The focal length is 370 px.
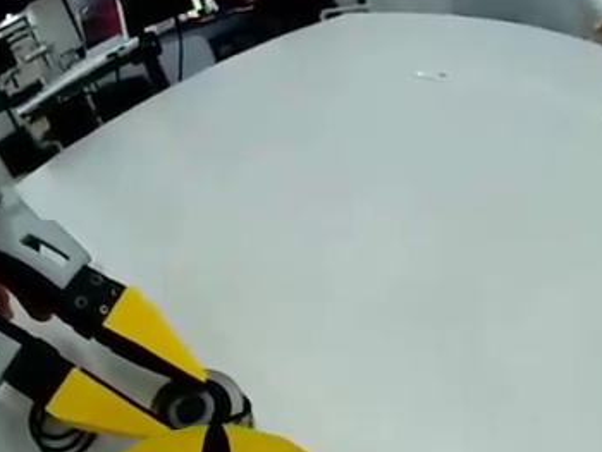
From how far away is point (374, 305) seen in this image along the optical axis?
6.89 inches

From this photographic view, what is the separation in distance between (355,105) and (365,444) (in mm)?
325

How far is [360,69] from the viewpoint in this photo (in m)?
0.469

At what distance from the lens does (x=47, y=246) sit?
13.1cm

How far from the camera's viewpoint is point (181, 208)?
0.897 feet

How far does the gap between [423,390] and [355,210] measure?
126 mm

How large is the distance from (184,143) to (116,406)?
0.320 m

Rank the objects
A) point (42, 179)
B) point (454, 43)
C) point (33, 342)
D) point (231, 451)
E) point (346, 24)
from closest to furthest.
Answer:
point (231, 451) → point (33, 342) → point (42, 179) → point (454, 43) → point (346, 24)

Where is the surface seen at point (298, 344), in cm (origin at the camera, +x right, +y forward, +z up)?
(0.0, 16.4, -5.5)

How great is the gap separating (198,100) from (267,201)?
0.316 m

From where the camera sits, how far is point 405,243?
205 millimetres

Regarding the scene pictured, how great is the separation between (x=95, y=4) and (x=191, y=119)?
445mm

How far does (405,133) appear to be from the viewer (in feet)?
0.996

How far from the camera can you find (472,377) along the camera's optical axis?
0.136m

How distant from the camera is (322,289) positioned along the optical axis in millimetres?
188

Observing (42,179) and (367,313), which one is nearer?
(367,313)

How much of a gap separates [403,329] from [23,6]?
494.7 centimetres

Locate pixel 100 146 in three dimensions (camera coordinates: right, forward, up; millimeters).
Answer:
(-276, 447, 116)

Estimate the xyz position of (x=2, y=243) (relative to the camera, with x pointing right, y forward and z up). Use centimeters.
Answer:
(-12.8, 11.9, -0.6)

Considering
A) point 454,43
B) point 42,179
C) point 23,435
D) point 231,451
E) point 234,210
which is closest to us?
point 231,451

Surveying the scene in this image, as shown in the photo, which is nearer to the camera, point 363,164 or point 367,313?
point 367,313

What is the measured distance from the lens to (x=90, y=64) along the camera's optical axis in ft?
1.693

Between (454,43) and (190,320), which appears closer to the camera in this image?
(190,320)
